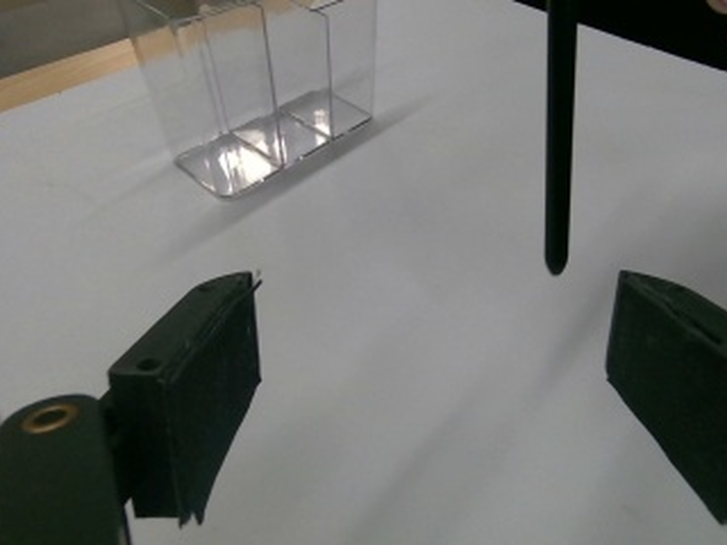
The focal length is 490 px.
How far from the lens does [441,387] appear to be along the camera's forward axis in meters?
0.207

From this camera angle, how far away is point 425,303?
9.30 inches

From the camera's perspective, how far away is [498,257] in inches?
10.08

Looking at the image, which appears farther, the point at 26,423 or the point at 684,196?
the point at 684,196

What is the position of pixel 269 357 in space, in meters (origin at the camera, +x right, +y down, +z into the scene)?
(-0.041, 0.037, 0.217)

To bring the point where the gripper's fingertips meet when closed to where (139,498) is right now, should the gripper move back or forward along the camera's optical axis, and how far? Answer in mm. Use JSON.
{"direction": "back", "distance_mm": 45}

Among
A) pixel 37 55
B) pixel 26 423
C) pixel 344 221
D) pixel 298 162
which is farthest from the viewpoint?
pixel 37 55

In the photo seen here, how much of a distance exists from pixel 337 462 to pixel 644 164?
269 millimetres

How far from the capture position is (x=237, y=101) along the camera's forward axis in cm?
25.0

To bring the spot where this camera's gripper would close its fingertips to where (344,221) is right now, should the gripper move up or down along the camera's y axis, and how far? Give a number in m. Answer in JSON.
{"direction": "up", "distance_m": 0.035}

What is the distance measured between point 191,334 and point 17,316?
0.674 feet

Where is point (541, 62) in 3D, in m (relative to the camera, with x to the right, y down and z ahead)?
(0.149, -0.175, 0.403)

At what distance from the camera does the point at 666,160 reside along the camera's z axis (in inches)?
12.38

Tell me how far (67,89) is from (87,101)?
2.6 centimetres

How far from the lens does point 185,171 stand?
0.298 metres

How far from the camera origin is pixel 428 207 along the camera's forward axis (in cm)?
28.2

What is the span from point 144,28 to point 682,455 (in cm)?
25.8

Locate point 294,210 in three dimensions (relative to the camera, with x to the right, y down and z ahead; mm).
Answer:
(-39, -35, 280)

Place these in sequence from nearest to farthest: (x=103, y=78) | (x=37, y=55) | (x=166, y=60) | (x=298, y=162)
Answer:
(x=166, y=60), (x=298, y=162), (x=103, y=78), (x=37, y=55)

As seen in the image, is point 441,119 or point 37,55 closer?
point 441,119

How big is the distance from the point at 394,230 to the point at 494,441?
0.406 feet

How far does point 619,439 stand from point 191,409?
18.0 centimetres

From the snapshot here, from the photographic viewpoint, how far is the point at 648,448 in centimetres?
18.8

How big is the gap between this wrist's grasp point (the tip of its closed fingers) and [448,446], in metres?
0.101

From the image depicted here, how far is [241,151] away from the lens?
0.270m

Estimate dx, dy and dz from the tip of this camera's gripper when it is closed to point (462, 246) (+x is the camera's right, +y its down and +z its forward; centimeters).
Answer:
(3.8, -2.0, 15.0)
